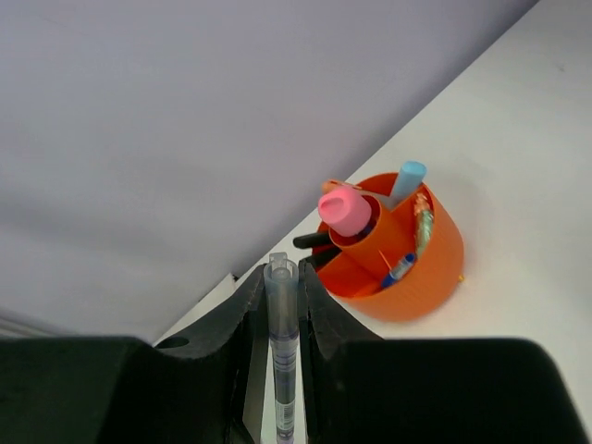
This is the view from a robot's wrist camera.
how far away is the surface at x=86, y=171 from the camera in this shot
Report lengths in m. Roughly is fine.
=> about 0.52 m
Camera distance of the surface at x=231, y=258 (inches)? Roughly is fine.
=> about 27 in
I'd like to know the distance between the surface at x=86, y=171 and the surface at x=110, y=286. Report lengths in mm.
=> about 229 mm
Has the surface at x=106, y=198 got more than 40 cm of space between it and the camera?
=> yep
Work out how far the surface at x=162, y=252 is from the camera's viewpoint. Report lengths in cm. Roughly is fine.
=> about 64 cm
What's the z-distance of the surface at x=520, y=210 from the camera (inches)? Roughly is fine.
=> about 15 in
